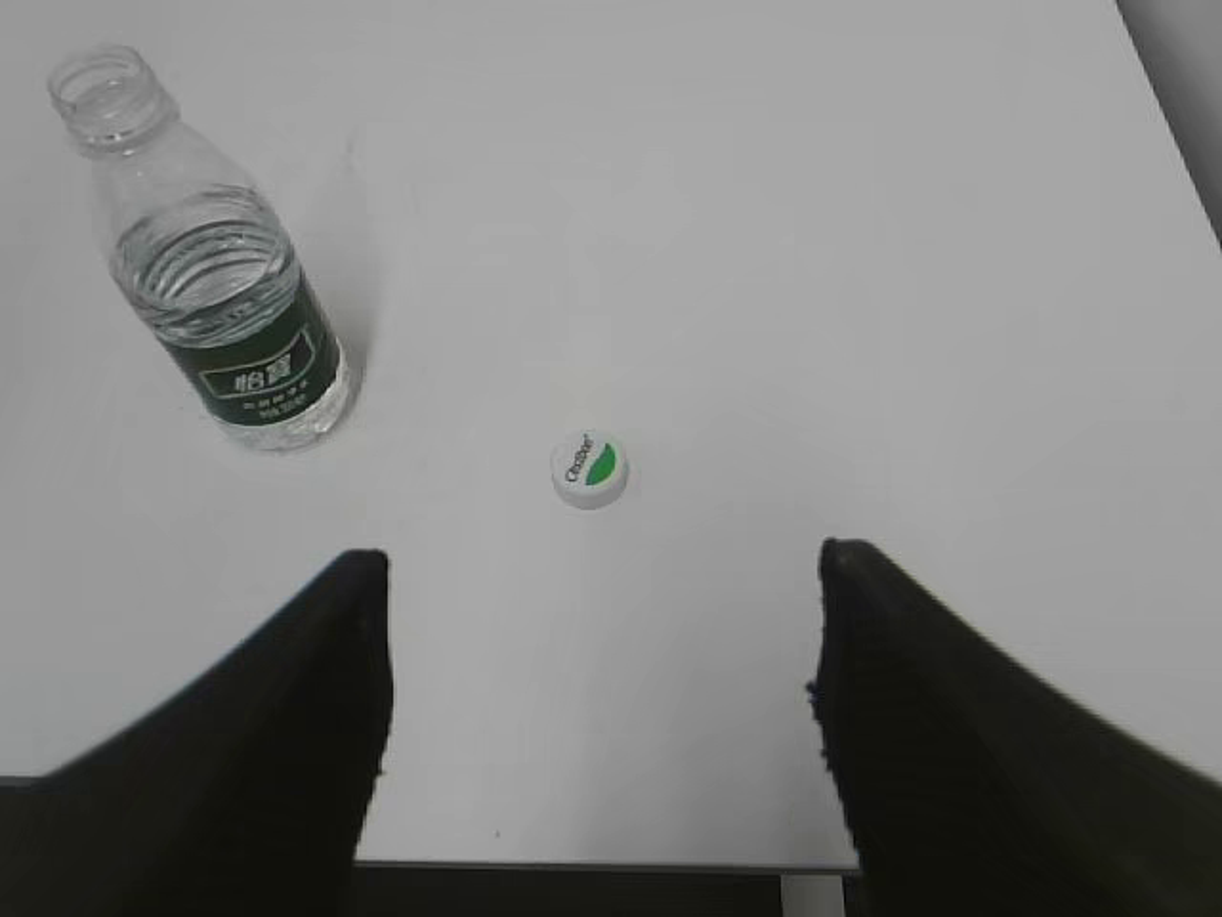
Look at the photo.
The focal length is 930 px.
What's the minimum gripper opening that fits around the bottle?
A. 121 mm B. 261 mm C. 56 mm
C
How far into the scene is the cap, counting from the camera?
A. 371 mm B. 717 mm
A
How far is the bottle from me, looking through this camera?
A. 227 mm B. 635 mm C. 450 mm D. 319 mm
D
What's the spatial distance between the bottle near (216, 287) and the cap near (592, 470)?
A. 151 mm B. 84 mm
A
